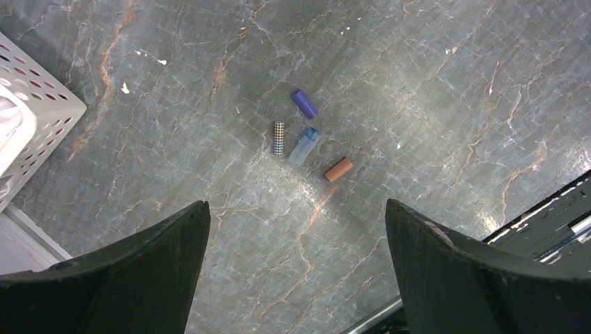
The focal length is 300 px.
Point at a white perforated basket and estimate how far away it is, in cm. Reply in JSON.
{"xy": [42, 115], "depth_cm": 23.7}
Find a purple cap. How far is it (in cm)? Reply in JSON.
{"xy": [304, 104], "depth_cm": 30.2}
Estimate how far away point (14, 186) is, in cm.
29.8
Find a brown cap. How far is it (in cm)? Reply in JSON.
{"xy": [339, 169], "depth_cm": 32.2}
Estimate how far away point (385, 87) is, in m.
0.31
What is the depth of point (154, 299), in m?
0.09
